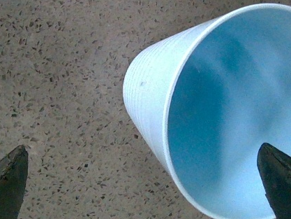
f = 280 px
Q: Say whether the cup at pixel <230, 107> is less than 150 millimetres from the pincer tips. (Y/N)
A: Y
